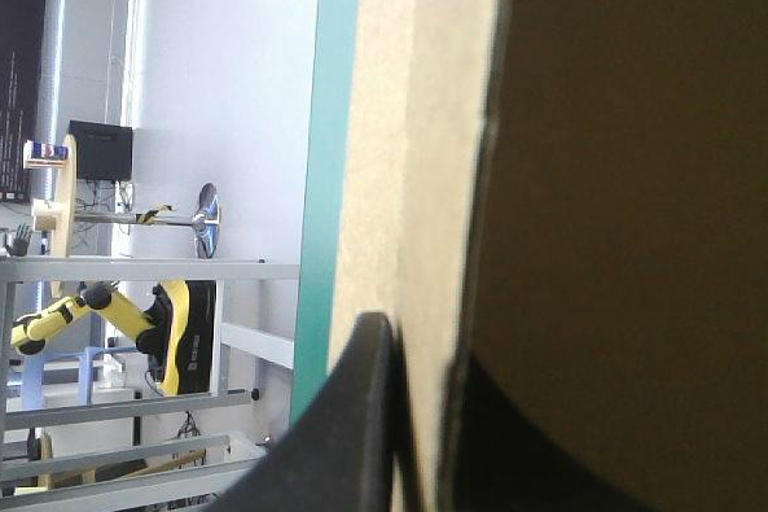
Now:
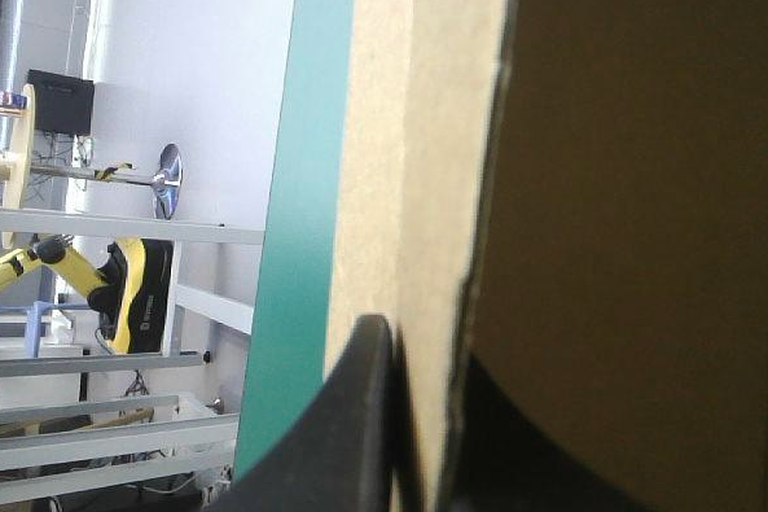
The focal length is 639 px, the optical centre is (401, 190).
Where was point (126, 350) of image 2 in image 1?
[175, 391]
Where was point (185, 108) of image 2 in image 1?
[220, 147]
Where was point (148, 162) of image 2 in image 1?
[187, 203]
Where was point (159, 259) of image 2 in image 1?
[203, 299]
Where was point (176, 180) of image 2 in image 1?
[215, 219]
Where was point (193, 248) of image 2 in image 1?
[235, 286]
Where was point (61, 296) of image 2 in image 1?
[111, 340]
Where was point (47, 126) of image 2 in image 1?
[89, 174]
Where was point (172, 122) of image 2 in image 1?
[209, 162]
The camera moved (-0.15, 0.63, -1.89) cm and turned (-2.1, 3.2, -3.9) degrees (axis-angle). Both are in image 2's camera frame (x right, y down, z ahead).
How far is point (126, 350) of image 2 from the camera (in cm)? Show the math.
In image 1: (175, 391)
Lens distortion: small
Without the rotation = (175, 391) rotated by (2.1, -3.2, 3.9) degrees = (124, 353)
Parallax in y = 353 - 350 = 3 px, too small to triangulate
Depth ≈ 262.8 cm
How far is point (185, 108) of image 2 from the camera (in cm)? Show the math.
In image 1: (220, 147)
Lens distortion: small
Without the rotation = (220, 147) rotated by (2.1, -3.2, 3.9) degrees = (184, 109)
Parallax in x = 184 - 185 = -1 px, too small to triangulate
Depth ≈ 307.1 cm
